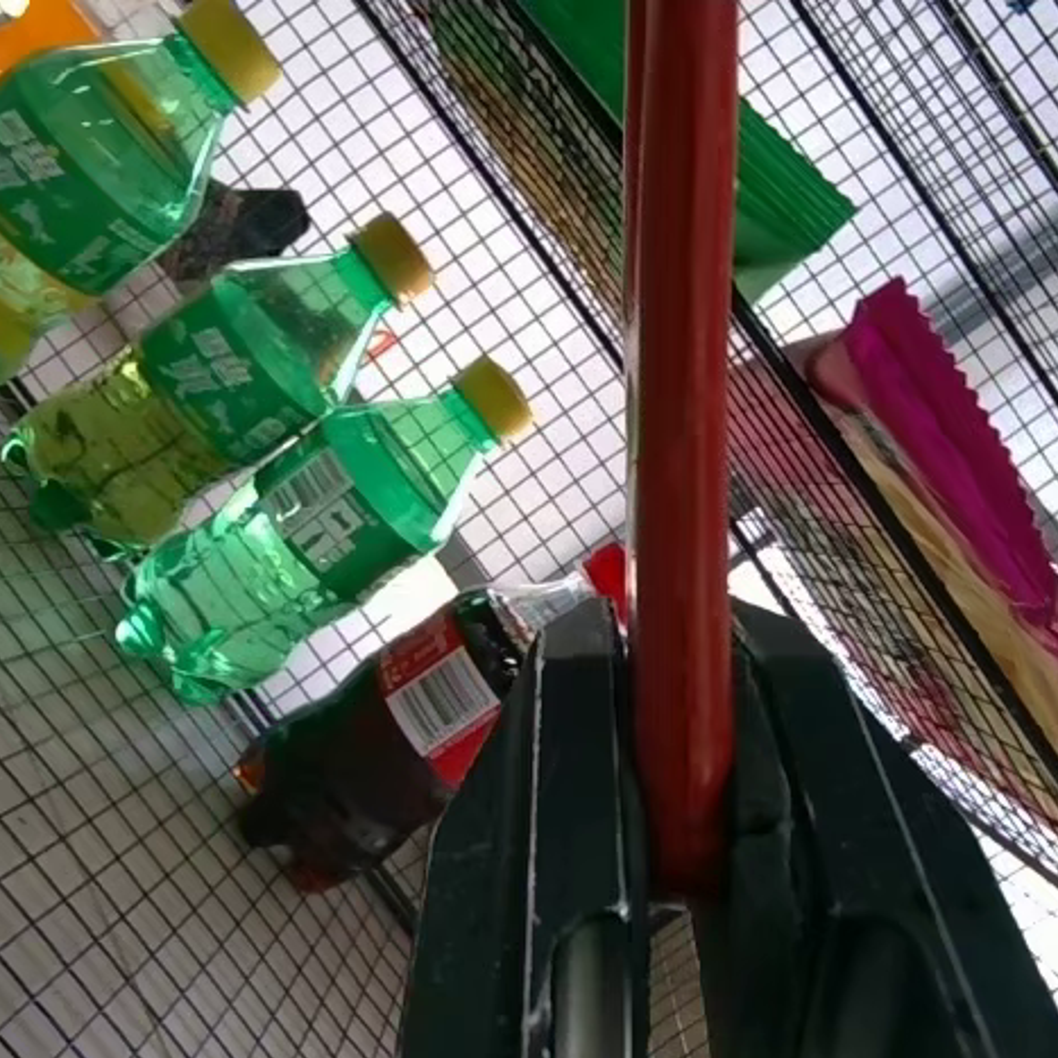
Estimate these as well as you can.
- Before the grasp: does the bottle located at (359, 499) fit within a 0.1 metres grip aperture? Reply YES or NO.
- YES
- What does the bottle located at (359, 499) measure lengthwise? Answer in meters.
- Roughly 0.158 metres
- Guess how far the bottle located at (359, 499) is from the lens. Answer in meters.
- Roughly 0.293 metres
